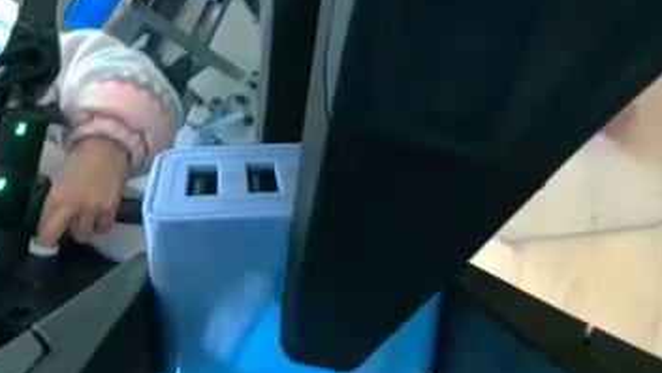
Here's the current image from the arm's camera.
Depth reading at the surface at (288, 355)? Answer: 3.7 inches.
Depth reading at the surface at (576, 179)? Answer: 18.5 inches.
Depth reading at the surface at (196, 255)? Answer: 3.4 inches.
Depth reading at the surface at (198, 315)? Answer: 3.6 inches.
Depth reading at the surface at (561, 208)? Answer: 18.3 inches.
Depth reading at the surface at (220, 196)? Answer: 3.6 inches.
Camera distance of the surface at (521, 53)? Answer: 2.2 inches.
How far is it from the surface at (196, 255) over to the surface at (561, 208)? Answer: 16.6 inches.
